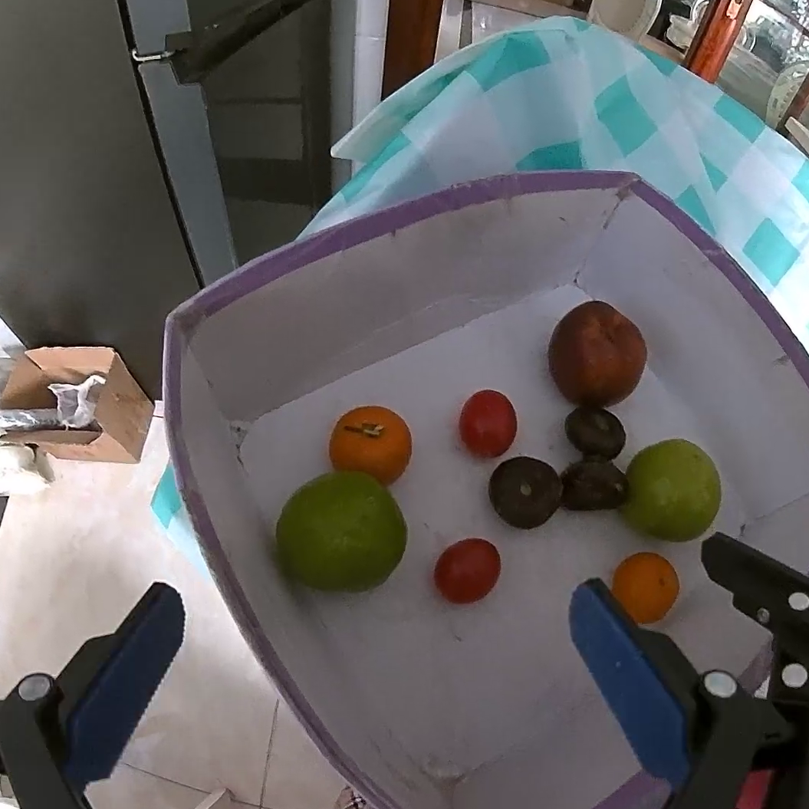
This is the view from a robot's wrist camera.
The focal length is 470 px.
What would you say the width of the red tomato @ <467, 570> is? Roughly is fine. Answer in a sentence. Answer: From the image, the width of the red tomato @ <467, 570> is estimated at 36 mm.
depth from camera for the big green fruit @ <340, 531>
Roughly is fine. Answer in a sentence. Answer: The distance between the camera and the big green fruit @ <340, 531> comes out to 202 mm.
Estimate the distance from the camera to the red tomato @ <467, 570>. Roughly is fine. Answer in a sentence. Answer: In this image, the depth of the red tomato @ <467, 570> is roughly 226 mm.
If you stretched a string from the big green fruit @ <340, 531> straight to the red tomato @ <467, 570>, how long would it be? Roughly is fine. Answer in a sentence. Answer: A string stretched from the big green fruit @ <340, 531> to the red tomato @ <467, 570> would measure 68 mm.
